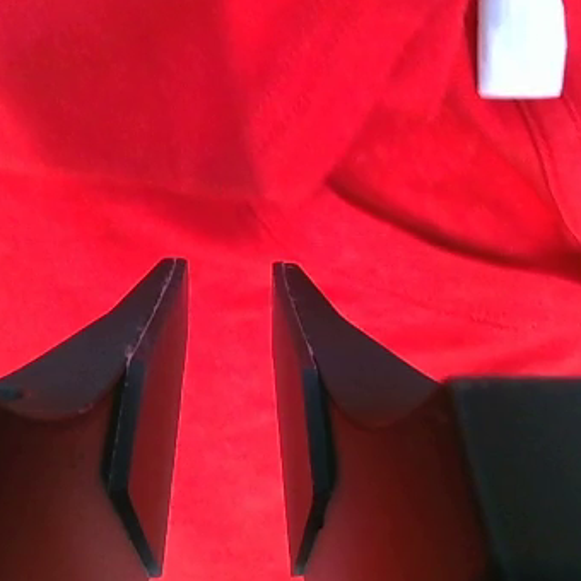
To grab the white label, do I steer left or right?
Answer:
right
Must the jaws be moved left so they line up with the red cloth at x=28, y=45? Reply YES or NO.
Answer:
YES
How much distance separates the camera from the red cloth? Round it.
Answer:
0.15 m
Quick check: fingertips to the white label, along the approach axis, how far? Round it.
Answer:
0.04 m
